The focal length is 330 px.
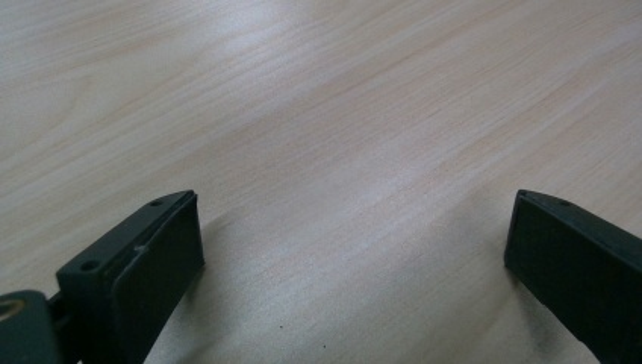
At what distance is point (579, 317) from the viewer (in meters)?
0.068

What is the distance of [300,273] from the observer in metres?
0.098

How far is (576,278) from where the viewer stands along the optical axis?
0.222 feet

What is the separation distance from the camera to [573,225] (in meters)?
0.068

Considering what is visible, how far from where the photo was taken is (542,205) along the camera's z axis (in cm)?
7.5

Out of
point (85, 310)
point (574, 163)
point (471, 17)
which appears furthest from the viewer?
point (471, 17)

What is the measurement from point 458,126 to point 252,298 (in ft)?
0.307

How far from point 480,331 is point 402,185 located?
0.159 feet

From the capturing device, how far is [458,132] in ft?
0.397

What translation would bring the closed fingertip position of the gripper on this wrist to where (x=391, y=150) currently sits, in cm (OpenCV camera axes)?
(1.5, -1.8, 0.5)

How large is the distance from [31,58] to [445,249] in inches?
7.06

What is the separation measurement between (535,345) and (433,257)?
0.114 ft

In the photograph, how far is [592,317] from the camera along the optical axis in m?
0.065

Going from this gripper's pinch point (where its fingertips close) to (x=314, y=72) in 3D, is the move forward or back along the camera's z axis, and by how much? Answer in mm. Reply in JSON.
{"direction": "forward", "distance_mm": 22}

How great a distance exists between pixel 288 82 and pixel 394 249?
0.251ft

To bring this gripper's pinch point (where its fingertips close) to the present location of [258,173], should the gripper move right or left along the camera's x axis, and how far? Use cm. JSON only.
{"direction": "left", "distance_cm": 3.2}

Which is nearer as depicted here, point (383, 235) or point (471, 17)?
point (383, 235)

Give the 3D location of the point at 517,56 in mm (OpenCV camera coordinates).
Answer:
(84, -53, 138)

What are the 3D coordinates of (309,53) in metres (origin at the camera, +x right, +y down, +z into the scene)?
(-0.004, -0.054, 0.139)

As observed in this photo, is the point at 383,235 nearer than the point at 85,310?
No

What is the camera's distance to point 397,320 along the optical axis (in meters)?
0.093

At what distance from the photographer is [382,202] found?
0.356ft

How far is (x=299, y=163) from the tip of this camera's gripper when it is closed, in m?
0.022

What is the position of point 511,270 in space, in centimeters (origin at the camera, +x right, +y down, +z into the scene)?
(5.8, 2.7, 9.9)

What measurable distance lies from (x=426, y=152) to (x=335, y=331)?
0.221 ft

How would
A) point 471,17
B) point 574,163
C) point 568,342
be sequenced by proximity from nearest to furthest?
point 568,342, point 574,163, point 471,17

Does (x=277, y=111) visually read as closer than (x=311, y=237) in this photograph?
No
